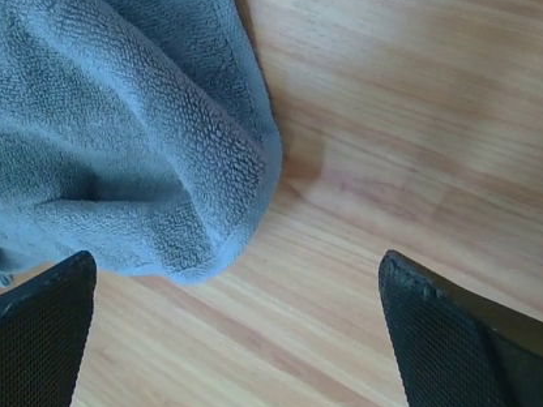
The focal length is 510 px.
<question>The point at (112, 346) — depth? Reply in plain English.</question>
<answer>The camera's distance to the point at (112, 346) comes out to 30.5 cm.</answer>
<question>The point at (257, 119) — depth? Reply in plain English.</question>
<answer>The camera's distance to the point at (257, 119) comes out to 16.9 cm.</answer>
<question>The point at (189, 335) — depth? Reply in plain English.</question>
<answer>The camera's distance to the point at (189, 335) comes out to 25.7 cm.</answer>
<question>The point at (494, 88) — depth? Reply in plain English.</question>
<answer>The camera's distance to the point at (494, 88) comes out to 13.4 cm.</answer>
